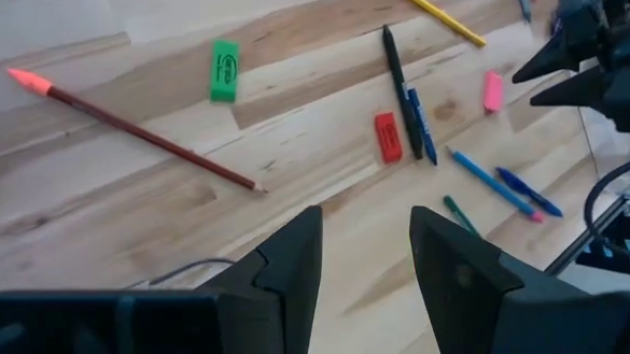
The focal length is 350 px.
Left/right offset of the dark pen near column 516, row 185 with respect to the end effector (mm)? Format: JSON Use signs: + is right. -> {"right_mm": 209}
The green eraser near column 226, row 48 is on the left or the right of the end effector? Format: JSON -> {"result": "left"}
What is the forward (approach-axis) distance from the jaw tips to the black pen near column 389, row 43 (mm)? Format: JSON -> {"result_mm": 284}
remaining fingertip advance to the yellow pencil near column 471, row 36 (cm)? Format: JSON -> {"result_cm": 34.5}
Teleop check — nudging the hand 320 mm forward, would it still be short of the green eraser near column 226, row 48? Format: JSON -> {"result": false}
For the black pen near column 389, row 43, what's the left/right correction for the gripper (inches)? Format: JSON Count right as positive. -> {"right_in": 1.5}
